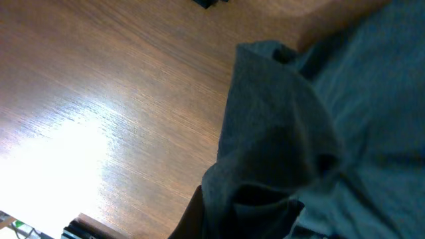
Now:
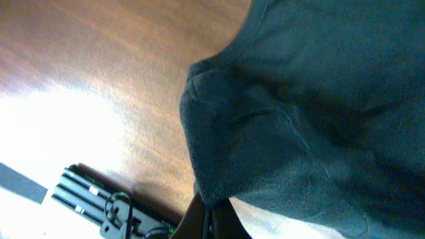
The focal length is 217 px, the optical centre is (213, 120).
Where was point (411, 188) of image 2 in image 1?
out of view
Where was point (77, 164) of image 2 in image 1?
[77, 221]
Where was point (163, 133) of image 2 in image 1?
[155, 198]
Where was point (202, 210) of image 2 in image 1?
on the gripper
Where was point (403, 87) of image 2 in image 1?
out of view
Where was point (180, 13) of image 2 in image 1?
[163, 73]
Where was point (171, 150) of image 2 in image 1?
[165, 214]
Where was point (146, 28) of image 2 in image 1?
[127, 91]
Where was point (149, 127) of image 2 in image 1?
[141, 192]
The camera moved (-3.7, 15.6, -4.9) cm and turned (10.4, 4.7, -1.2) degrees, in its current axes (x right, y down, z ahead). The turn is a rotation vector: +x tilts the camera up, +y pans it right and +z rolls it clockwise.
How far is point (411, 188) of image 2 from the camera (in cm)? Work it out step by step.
Same point in image 1: out of view, so can't triangulate
Depth by eye ≈ 29.5 cm
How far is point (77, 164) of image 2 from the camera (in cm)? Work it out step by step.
Same point in image 1: (77, 221)
Lens distortion: small
Without the rotation = (77, 221) rotated by (-10.4, -4.7, 1.2) degrees = (30, 279)
Parallax in y = 279 - 164 = 115 px
Pixels from centre = 279 - 120 = 159 px
Depth = (focal length · move down - pixels from centre · move ahead) / parallax = (217 · 15.6 - 159 · (-4.9)) / 115 = (3385.2 - (-779.1)) / 115 = 4164.3 / 115 = 36.2 cm
